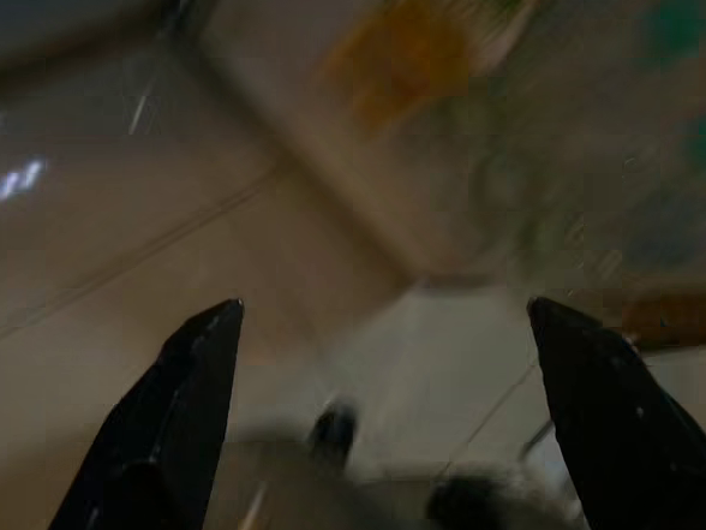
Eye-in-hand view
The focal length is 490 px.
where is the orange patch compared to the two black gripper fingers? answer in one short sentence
the orange patch is above the gripper fingers in the picture.
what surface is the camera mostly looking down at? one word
floor
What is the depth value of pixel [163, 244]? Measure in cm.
66.8
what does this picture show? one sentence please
a dim, blurry view downwards between two black gripper fingers, with pale tiles below, what look like someone's dark shoes at the bottom, and a blurred orange patch near the top.
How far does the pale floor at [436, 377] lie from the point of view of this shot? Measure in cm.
86.8
